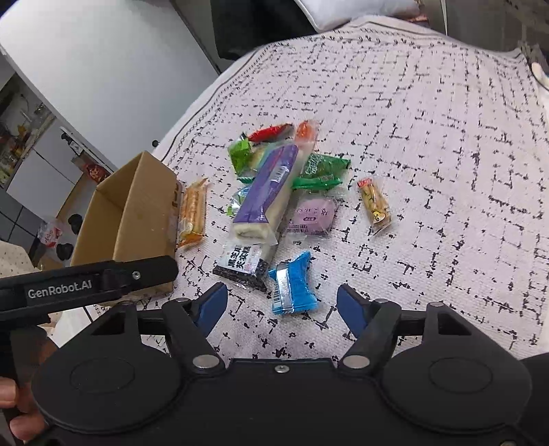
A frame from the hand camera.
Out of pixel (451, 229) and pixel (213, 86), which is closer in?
pixel (451, 229)

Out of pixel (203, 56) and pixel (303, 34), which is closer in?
pixel (303, 34)

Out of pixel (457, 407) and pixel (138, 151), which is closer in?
pixel (457, 407)

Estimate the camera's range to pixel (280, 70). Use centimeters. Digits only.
45.8

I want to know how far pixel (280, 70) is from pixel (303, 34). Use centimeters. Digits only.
16.4

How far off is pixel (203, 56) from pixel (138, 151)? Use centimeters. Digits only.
74.8

